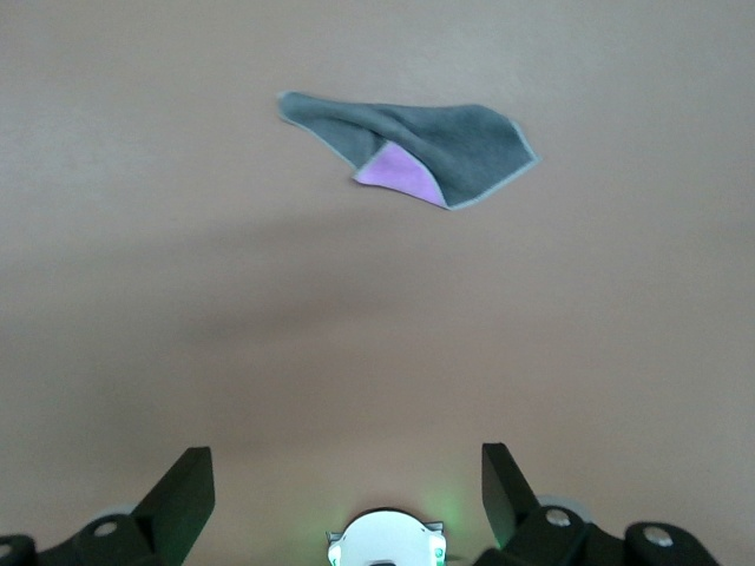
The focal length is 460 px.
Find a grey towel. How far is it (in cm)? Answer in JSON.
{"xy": [446, 156], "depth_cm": 54.7}
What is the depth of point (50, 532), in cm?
73.4
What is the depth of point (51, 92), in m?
0.535
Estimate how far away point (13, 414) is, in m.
0.667
